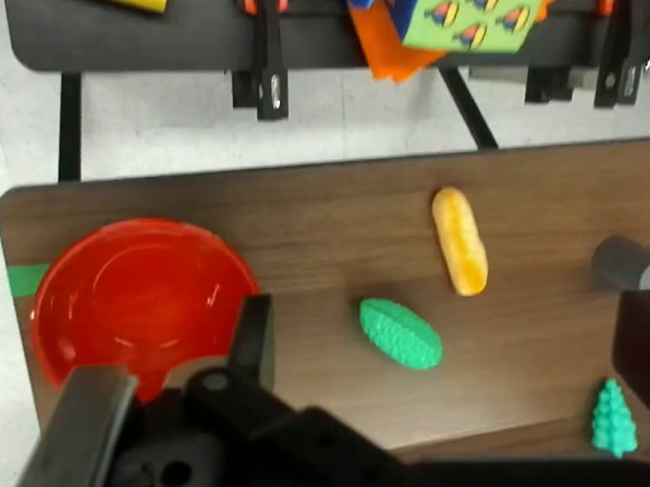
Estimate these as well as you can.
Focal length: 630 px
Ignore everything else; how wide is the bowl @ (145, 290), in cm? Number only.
15.3

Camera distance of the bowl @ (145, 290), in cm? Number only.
49.0

